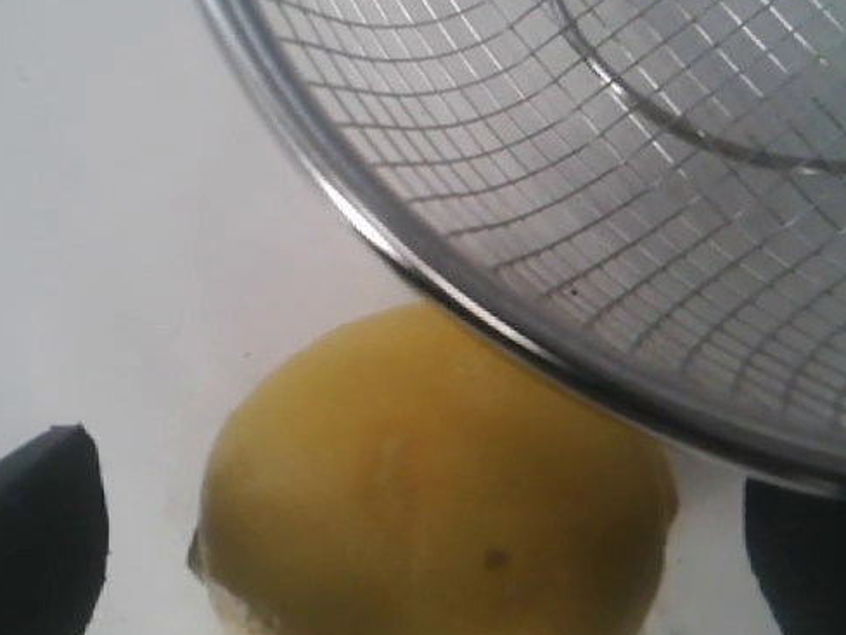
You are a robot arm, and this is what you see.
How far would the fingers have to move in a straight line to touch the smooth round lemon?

I'd put it at 0.018 metres.

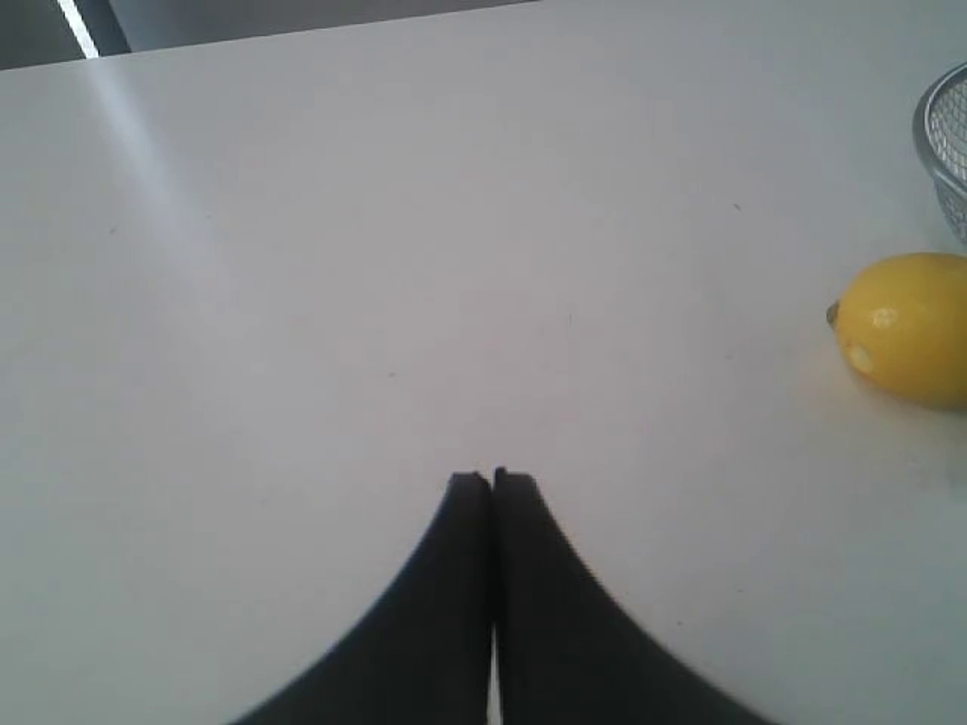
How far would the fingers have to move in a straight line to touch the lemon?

I'd put it at 0.206 metres.

